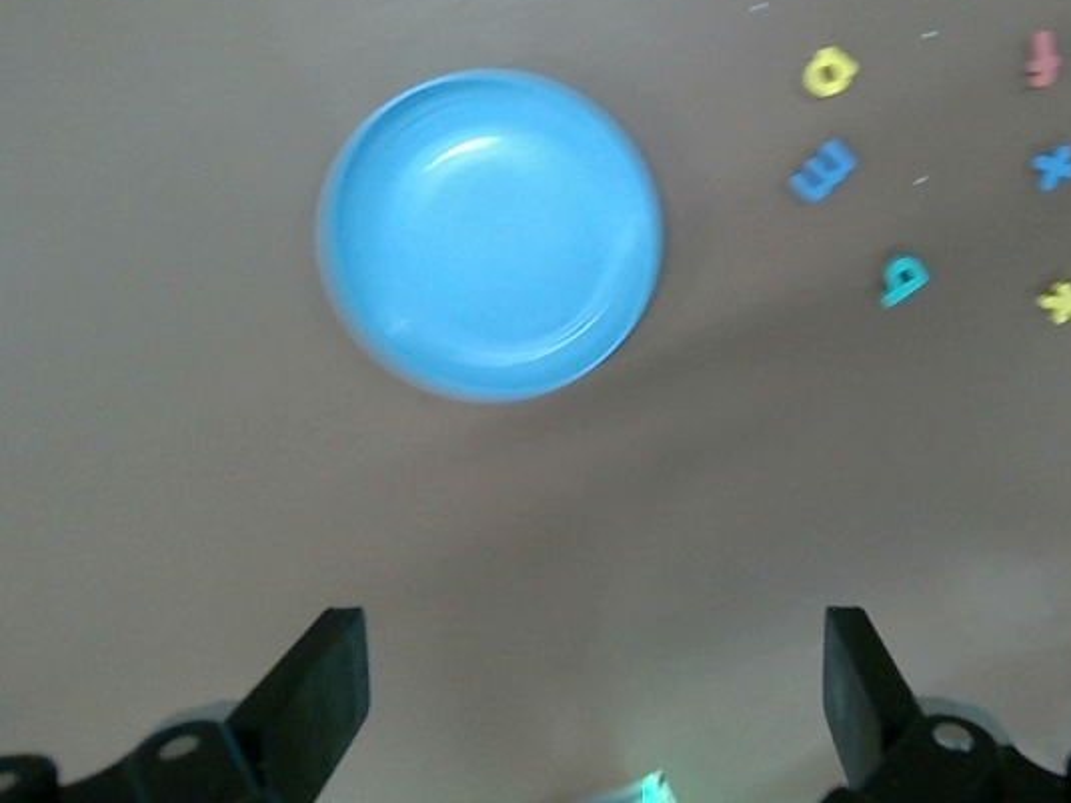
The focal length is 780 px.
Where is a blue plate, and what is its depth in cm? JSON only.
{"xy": [491, 233], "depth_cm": 48.1}
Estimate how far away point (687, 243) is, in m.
0.50
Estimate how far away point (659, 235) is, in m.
0.50
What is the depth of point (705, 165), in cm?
48.9
